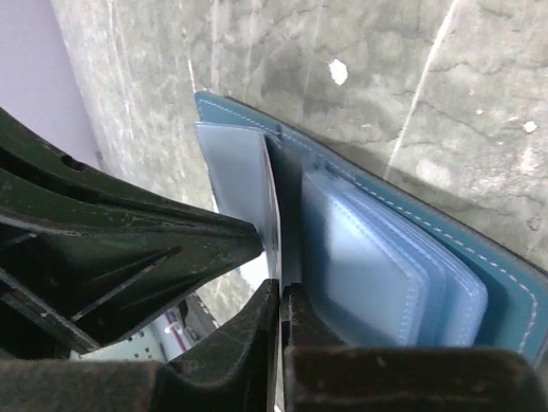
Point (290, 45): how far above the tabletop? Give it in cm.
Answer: Its height is 0.0 cm.
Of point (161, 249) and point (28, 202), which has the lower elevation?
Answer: Point (161, 249) is lower.
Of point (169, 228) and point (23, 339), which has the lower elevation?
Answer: Point (169, 228) is lower.
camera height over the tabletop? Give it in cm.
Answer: It's 7.4 cm up.
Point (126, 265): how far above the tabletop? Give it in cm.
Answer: It's 6.2 cm up.
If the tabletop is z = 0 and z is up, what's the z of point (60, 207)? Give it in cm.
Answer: It's 7.5 cm up.
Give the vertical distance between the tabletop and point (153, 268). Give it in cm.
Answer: It's 5.3 cm up.
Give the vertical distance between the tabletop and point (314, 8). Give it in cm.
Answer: Its height is 0.0 cm.
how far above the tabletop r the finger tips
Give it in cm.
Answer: I'd estimate 1.5 cm.
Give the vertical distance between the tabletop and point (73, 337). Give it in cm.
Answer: Its height is 8.8 cm.
